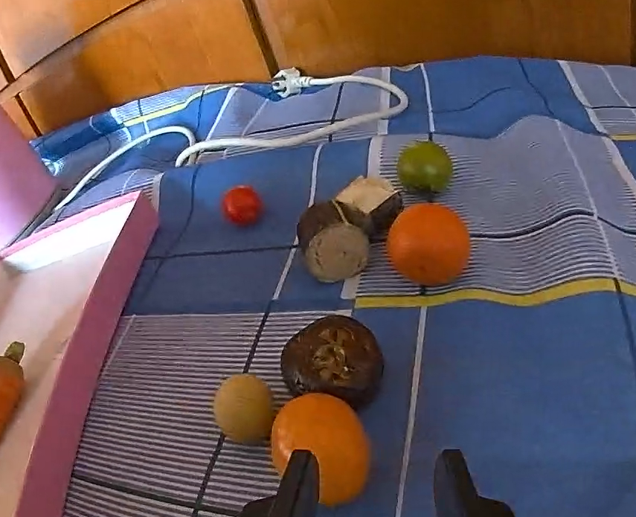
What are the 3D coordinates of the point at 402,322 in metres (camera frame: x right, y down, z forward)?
(0.038, 0.029, 0.202)

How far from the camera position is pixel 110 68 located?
500 millimetres

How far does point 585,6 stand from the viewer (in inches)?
13.77

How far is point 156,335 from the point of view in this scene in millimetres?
245

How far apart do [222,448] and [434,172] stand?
0.185 metres

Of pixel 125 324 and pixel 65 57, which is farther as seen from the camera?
pixel 65 57

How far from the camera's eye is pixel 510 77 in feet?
1.158

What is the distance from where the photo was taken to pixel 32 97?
541 mm

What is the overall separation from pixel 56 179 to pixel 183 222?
0.896 ft

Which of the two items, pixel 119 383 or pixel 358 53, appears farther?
pixel 358 53

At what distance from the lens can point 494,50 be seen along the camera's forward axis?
41.1cm

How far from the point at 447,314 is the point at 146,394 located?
152 mm

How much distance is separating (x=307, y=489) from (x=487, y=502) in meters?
0.042

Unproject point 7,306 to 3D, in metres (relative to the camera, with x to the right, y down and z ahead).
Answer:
(-0.272, 0.028, 0.332)

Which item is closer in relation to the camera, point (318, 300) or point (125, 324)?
point (318, 300)

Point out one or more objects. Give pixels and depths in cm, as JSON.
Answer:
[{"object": "small red tomato", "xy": [242, 204], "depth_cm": 29.1}, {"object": "yellowish fruit", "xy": [245, 409], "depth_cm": 16.9}, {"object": "dark round fruit", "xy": [334, 361], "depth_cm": 17.0}]

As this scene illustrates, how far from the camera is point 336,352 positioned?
0.172m

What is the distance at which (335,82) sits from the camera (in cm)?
42.9
